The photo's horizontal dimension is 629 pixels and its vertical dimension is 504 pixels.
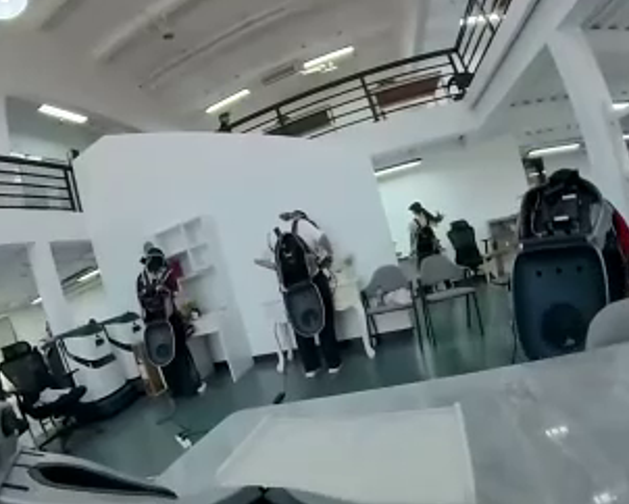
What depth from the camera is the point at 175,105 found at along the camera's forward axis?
299.46 inches

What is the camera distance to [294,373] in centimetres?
282.6

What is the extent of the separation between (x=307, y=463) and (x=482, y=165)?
6.101 metres

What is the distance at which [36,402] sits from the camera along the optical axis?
6.502 feet

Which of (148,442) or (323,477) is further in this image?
(148,442)

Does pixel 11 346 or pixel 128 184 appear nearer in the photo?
pixel 11 346

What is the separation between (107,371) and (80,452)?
1086mm

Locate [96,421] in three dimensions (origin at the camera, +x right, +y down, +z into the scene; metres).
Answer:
(-2.307, 1.706, 2.497)

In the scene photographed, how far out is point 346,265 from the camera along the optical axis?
330.1cm

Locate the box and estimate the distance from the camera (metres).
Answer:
(361, 455), 0.260 metres

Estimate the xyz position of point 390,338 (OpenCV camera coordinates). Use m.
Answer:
(0.832, 0.897, 3.272)

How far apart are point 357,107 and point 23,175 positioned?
5084mm

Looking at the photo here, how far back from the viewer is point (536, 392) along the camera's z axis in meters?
0.415

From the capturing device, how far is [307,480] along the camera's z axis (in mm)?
235

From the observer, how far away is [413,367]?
2396 millimetres

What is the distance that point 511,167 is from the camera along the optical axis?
5254mm

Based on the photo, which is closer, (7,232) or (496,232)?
(7,232)

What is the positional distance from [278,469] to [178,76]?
833.0 cm
